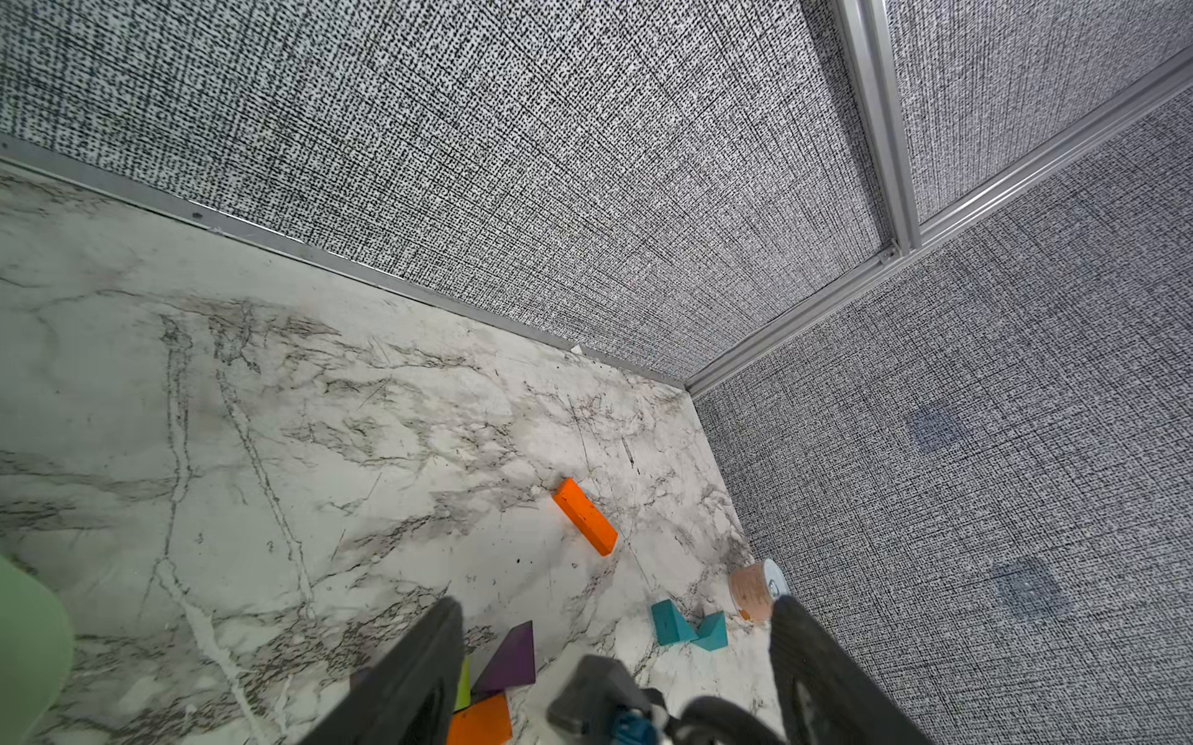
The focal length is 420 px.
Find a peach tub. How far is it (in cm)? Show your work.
Position in the image: (750, 591)
Opposite edges: (735, 602), (785, 580)
Span in pixels = sqrt((785 - 735)^2 + (602 - 580)^2) = 55 px
Physical span: about 7.9 cm
Depth = focal length * physical span / span in pixels = 420 * 7.9 / 55 = 60.3 cm
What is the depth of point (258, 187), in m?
0.346
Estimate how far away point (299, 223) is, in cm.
37.8
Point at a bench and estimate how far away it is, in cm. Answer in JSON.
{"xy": [258, 452], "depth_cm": 27.7}
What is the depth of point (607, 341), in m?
0.705
